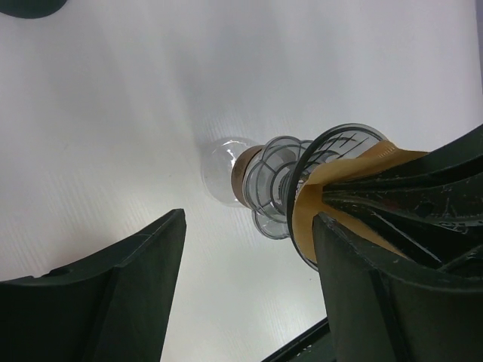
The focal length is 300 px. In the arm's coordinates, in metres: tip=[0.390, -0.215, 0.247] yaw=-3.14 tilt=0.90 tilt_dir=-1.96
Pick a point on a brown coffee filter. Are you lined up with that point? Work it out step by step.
Brown coffee filter: at (383, 156)
Where the gripper would land if lowered vertically: (168, 187)
Error right in the image ≈ 0.074 m
Error up in the image ≈ 0.032 m
Image right, in the arm's axes = (cos(yaw), sin(yaw)) = (cos(-3.14), sin(-3.14)) = (-1.000, -0.002)
Image up, in the arm's axes = (-sin(yaw), cos(yaw)) = (0.002, -1.000)
Move = error right × image right + error up × image up = 0.074 × (-1.000, -0.002) + 0.032 × (0.002, -1.000) = (-0.074, -0.032) m
Target = tip + move = (0.390, -0.215) + (-0.074, -0.032) = (0.316, -0.247) m
Distance to move = √((-0.074)² + (-0.032)²) = 0.081 m
Lined up (within 0.02 m)? 0.081 ≥ 0.02, so no
